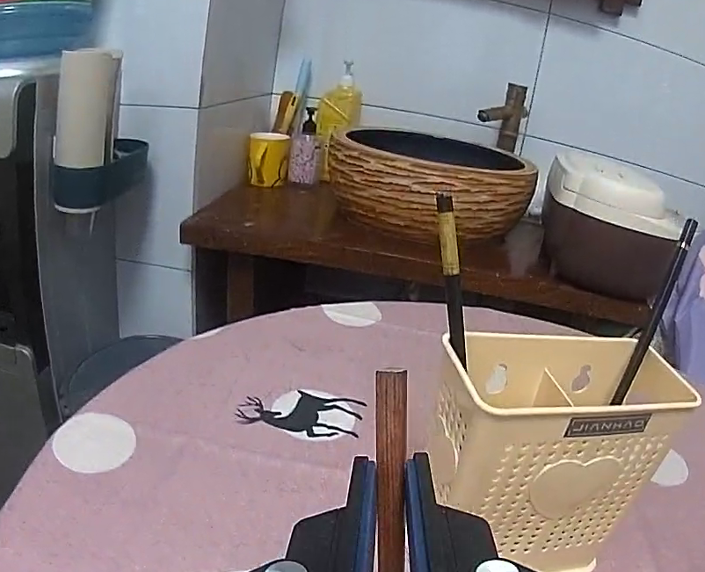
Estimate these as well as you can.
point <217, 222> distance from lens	87.0 centimetres
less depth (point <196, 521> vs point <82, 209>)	Point <196, 521>
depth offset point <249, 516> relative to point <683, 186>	-79.7 centimetres
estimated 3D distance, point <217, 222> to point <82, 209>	23.4 centimetres
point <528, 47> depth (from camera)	108.3 centimetres
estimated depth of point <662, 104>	107.0 centimetres
